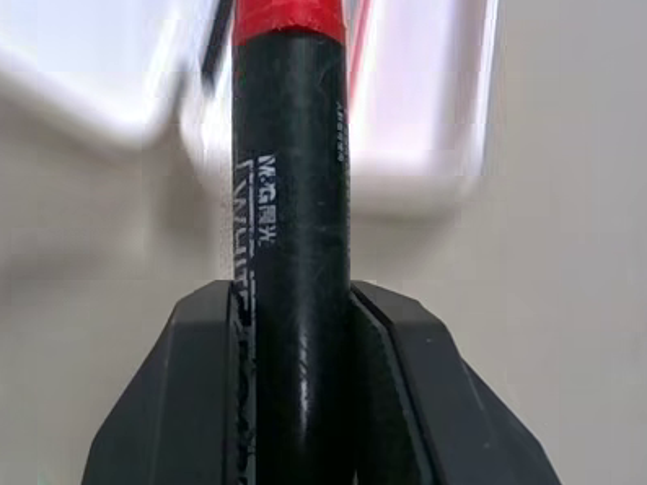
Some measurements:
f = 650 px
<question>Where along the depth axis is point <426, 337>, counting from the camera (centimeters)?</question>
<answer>~7.7 centimeters</answer>
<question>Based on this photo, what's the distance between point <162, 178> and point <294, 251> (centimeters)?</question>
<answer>~11.3 centimeters</answer>
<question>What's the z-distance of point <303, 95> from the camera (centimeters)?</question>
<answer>~9.6 centimeters</answer>
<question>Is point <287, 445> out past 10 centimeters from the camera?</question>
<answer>no</answer>
